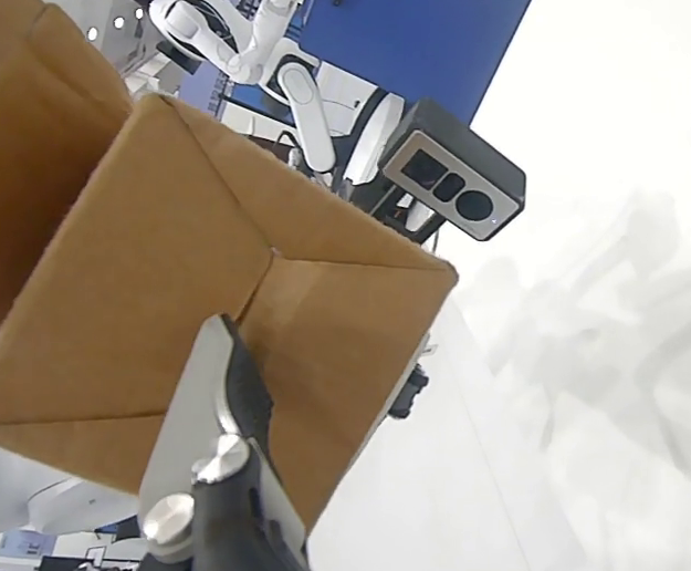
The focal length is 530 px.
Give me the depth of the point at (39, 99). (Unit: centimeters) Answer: Roughly 13 centimeters.
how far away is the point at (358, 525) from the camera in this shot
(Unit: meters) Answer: It's roughly 2.19 meters from the lens.
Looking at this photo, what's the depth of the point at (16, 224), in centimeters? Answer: The camera is 14 centimeters from the point at (16, 224).
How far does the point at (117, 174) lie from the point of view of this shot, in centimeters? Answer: 12 centimeters from the camera.
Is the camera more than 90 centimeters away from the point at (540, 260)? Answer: no
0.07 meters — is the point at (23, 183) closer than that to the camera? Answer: no
